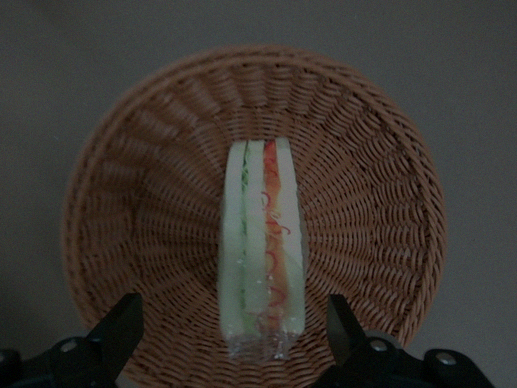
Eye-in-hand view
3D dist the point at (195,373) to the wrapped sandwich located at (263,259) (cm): 14.7
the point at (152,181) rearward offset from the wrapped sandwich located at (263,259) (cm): 8.6
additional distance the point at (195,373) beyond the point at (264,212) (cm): 6.2
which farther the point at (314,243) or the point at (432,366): point at (314,243)
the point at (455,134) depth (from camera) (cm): 29.9
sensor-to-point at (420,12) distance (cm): 28.5
